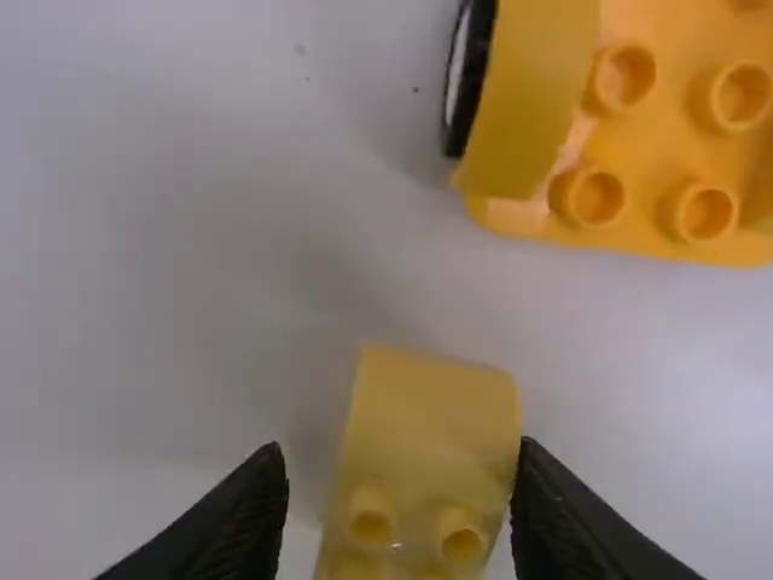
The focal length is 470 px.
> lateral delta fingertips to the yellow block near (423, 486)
right by 0.4 centimetres
